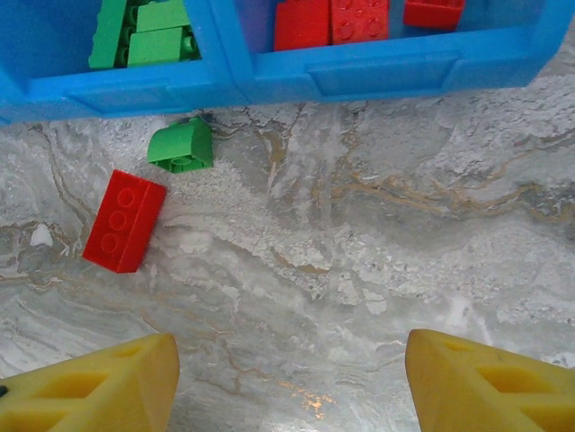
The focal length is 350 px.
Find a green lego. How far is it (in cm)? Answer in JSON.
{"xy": [182, 144], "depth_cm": 21.9}
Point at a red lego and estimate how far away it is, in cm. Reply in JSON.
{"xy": [123, 220], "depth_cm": 23.5}
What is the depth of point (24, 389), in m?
0.064
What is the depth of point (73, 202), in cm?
27.0
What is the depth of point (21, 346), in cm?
26.5
